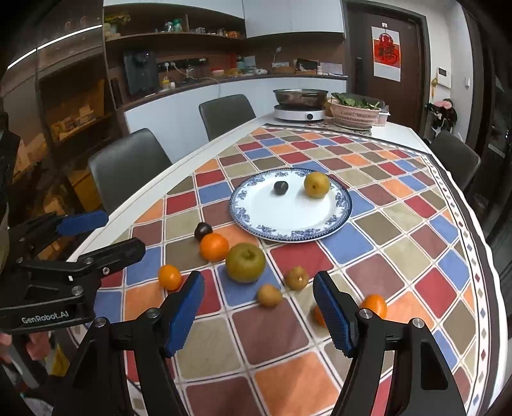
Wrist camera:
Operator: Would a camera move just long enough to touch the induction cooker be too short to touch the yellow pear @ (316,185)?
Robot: No
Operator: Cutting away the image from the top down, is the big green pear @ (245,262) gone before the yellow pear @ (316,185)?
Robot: No
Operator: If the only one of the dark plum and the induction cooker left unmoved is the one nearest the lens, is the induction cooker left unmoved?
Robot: No
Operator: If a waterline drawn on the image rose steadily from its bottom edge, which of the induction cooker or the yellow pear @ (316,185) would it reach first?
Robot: The yellow pear
